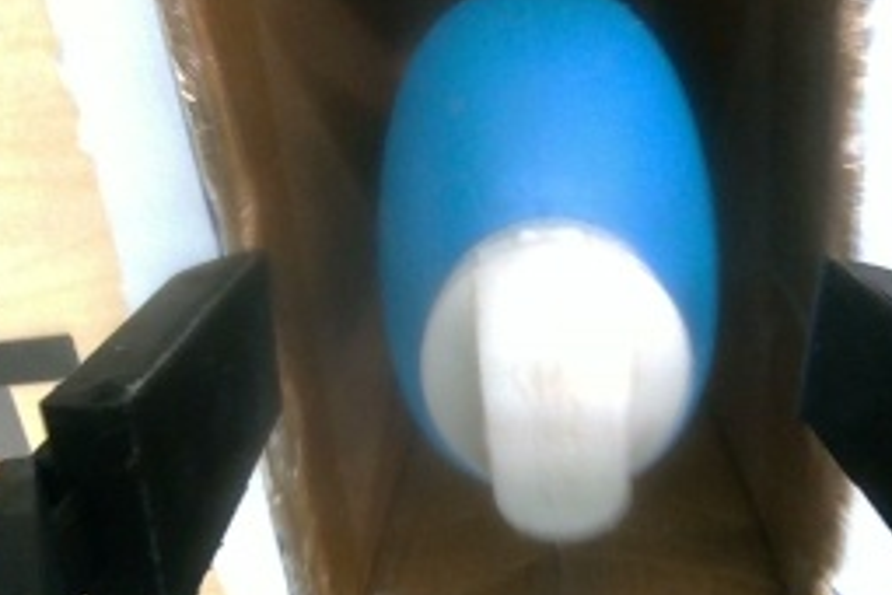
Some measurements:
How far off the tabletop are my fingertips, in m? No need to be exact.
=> 0.18
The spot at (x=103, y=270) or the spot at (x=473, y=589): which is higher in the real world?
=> spot at (x=473, y=589)
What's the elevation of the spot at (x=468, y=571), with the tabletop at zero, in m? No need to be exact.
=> 0.14
